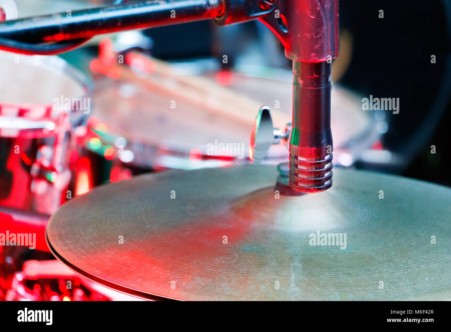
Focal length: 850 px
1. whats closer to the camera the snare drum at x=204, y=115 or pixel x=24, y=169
It looks like pixel x=24, y=169 is nearer.
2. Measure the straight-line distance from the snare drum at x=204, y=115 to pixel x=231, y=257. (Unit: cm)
Somewhere around 45.9 cm.
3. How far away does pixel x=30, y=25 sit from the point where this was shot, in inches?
Somewhere near 21.6 in.
